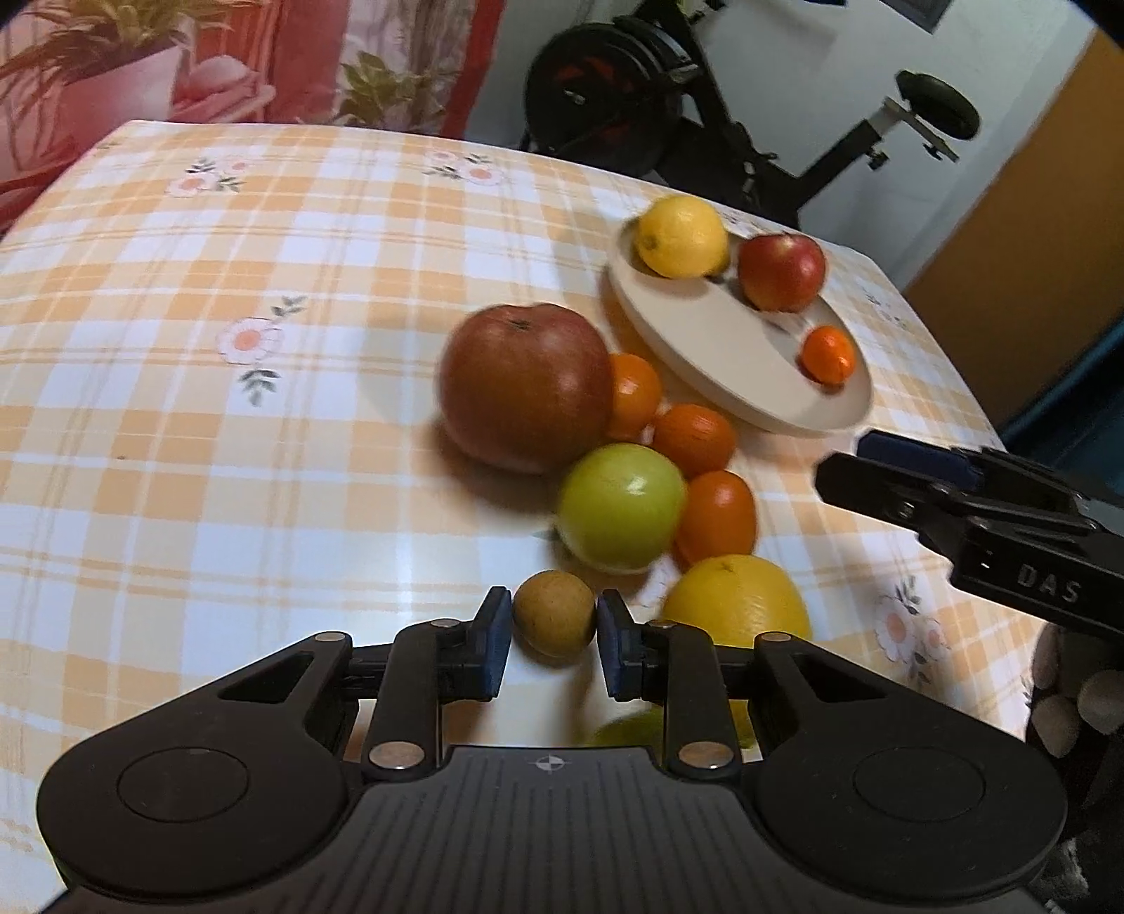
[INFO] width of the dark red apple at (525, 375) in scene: 0.062 meters
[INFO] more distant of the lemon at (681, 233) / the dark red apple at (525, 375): the lemon
